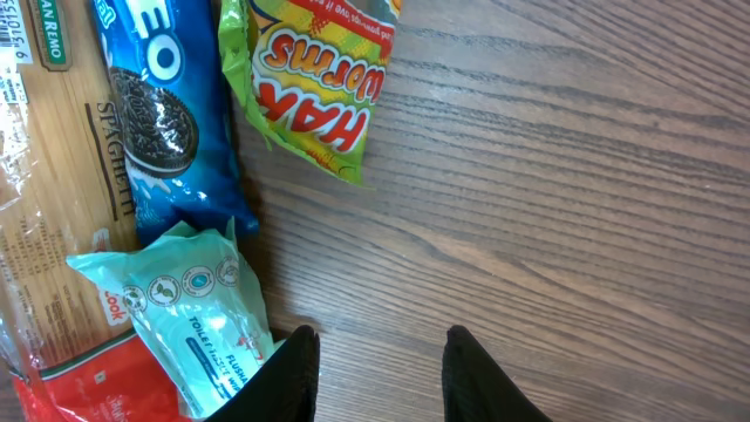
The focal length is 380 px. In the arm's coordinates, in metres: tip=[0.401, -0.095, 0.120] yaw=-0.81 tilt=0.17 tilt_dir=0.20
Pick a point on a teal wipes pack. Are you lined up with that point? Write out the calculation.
Teal wipes pack: at (185, 283)
Going straight down, the gripper lands at: (354, 202)
Error right in the image ≈ -0.079 m
Error up in the image ≈ -0.023 m
Image right, in the arm's axes = (cos(yaw), sin(yaw)) = (cos(-0.81), sin(-0.81)) = (0.689, -0.724)
Image up, in the arm's axes = (-sin(yaw), cos(yaw)) = (0.724, 0.689)
Move = error right * image right + error up * image up = -0.079 * (0.689, -0.724) + (-0.023) * (0.724, 0.689) = (-0.071, 0.041) m
New position = tip + move = (0.401, -0.095) + (-0.071, 0.041) = (0.330, -0.054) m
Distance to move = sqrt((-0.071)^2 + 0.041^2) = 0.082 m
Lined up (within 0.02 m)? 0.082 >= 0.02, so no
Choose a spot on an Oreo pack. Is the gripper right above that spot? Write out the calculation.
Oreo pack: at (157, 33)
Going straight down, the gripper lands at: (354, 202)
Error right in the image ≈ -0.078 m
Error up in the image ≈ 0.083 m
Image right, in the arm's axes = (cos(yaw), sin(yaw)) = (cos(-0.81), sin(-0.81)) = (0.689, -0.724)
Image up, in the arm's axes = (-sin(yaw), cos(yaw)) = (0.724, 0.689)
Move = error right * image right + error up * image up = -0.078 * (0.689, -0.724) + 0.083 * (0.724, 0.689) = (0.006, 0.114) m
New position = tip + move = (0.401, -0.095) + (0.006, 0.114) = (0.407, 0.019) m
Distance to move = sqrt(0.006^2 + 0.114^2) = 0.114 m
Lined up (within 0.02 m)? 0.114 >= 0.02, so no
